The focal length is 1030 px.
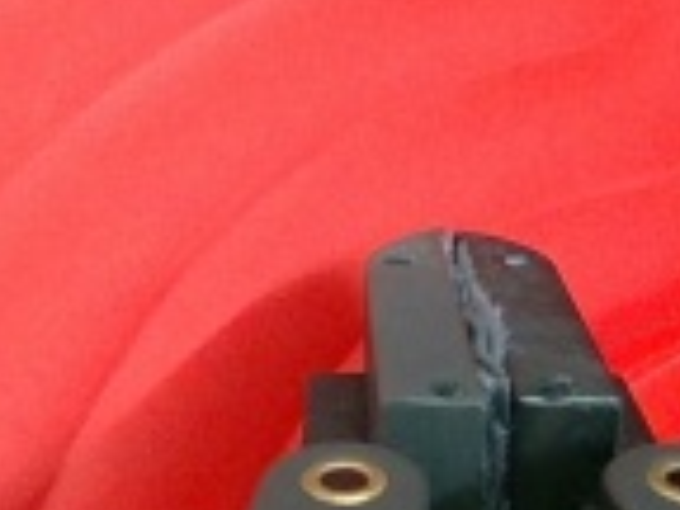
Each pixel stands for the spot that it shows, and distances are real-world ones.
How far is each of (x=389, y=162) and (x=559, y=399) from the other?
0.185ft

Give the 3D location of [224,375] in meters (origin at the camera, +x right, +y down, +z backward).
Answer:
(-0.013, 0.014, -0.114)

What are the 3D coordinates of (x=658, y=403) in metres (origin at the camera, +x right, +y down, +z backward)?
(0.034, 0.016, -0.109)

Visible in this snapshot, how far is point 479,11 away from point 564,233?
0.107ft

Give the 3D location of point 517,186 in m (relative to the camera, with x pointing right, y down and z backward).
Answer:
(0.023, -0.009, -0.135)

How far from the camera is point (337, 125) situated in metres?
0.13

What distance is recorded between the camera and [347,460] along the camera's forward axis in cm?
7.4

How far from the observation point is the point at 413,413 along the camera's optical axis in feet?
0.26

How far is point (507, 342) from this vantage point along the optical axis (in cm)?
8.7

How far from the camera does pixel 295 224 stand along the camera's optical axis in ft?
0.40

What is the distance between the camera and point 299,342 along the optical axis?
11.5 cm

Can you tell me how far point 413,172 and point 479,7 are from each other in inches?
1.09

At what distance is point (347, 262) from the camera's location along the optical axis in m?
0.12

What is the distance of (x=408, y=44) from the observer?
0.14 metres

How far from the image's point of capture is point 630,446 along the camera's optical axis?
0.08 meters

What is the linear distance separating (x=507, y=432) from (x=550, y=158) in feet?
0.21
